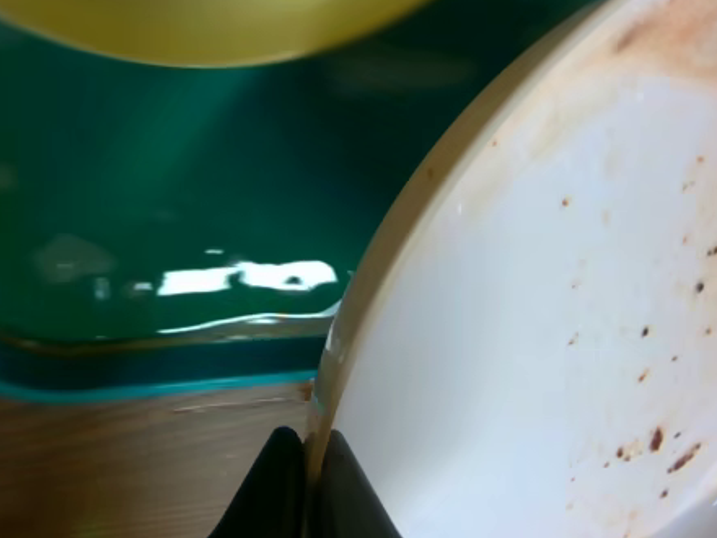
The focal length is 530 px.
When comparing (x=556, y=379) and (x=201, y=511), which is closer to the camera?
(x=556, y=379)

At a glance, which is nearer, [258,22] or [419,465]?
[419,465]

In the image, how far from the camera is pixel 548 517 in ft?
0.458

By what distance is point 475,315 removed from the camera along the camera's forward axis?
4.03 inches

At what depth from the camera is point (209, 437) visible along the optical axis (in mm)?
223

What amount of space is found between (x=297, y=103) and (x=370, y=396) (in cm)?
9.5

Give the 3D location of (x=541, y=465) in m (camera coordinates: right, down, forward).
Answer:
(0.043, 0.046, 0.129)

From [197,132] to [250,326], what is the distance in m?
0.074

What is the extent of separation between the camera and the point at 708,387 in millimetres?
148

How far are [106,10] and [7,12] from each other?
0.070 feet

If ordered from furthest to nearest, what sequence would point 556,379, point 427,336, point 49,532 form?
point 49,532 > point 556,379 > point 427,336

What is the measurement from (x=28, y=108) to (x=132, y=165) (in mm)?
31

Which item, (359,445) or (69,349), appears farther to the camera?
(69,349)

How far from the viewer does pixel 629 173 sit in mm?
108

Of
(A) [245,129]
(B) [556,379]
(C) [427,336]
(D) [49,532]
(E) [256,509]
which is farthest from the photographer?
(D) [49,532]

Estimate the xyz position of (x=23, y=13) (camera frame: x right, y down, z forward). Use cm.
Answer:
(-7.4, -5.7, 11.0)

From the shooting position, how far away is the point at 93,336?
6.97 inches

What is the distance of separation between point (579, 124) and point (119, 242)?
13.3 cm

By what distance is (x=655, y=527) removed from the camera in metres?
0.167

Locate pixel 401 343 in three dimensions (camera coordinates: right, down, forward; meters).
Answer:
(0.007, 0.013, 0.096)

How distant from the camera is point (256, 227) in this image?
173 mm

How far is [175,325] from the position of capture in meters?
0.184

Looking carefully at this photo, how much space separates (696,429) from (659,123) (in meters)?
0.092
